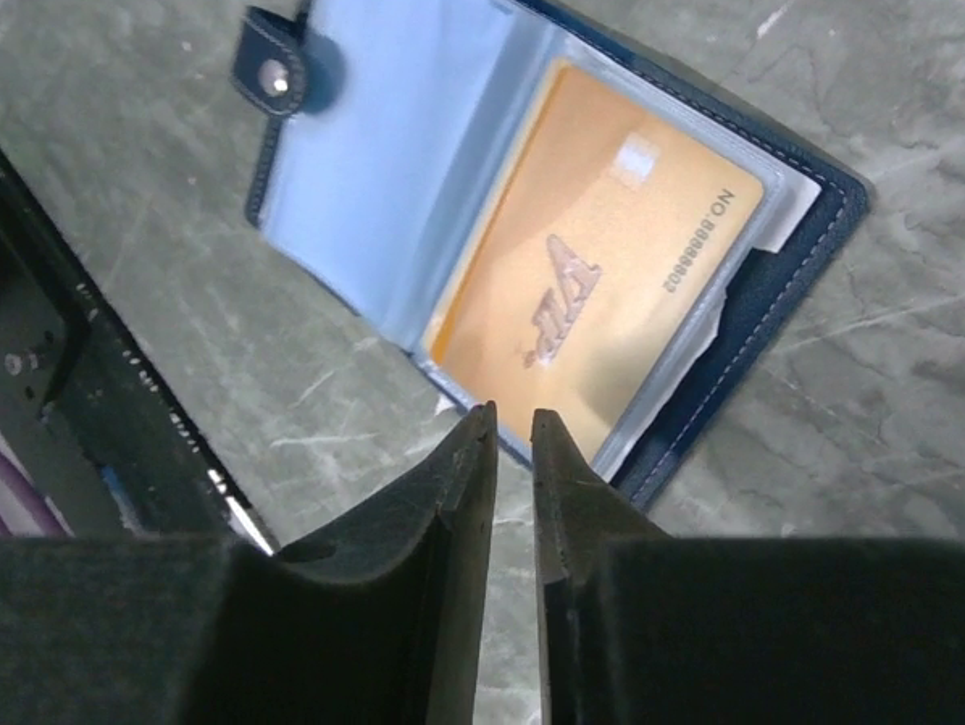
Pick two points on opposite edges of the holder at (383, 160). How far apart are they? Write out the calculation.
Real span ~ 10.1 cm
Edges: (389, 342), (616, 32)
Apparent span = sqrt((616 - 389)**2 + (342 - 32)**2) = 384 px
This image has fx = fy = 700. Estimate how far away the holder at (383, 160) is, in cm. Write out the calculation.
Distance = focal length * real span / apparent span = 700 * 10.1 / 384 = 18.4 cm
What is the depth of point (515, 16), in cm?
16.0
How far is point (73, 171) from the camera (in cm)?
28.4
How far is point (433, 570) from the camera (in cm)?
7.3
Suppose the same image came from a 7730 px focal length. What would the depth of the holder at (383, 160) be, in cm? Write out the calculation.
Distance = focal length * real span / apparent span = 7730 * 10.1 / 384 = 203.3 cm
